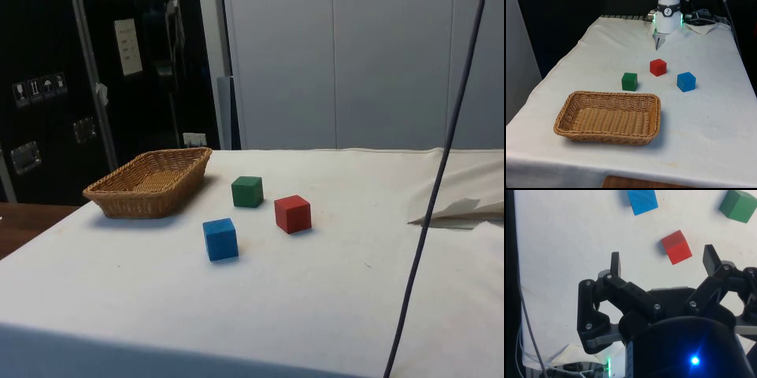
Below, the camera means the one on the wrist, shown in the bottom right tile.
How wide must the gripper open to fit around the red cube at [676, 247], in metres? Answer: 0.051 m
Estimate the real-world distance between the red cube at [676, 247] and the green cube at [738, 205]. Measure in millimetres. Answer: 145 mm
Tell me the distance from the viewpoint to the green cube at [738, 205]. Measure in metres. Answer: 0.483 m
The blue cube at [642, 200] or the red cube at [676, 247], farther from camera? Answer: The red cube
